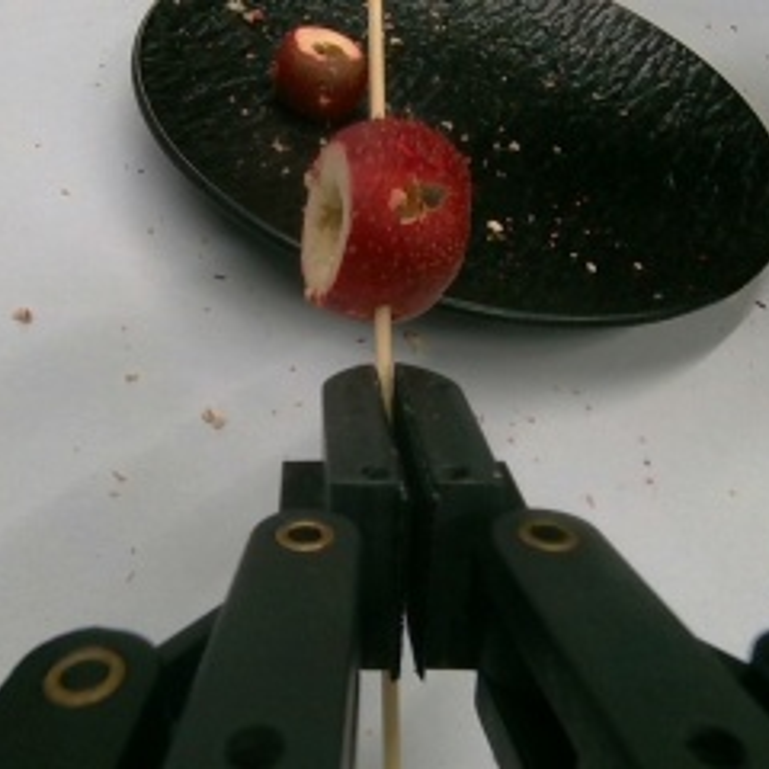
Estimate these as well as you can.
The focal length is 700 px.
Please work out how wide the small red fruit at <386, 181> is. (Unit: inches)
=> 0.9 in.
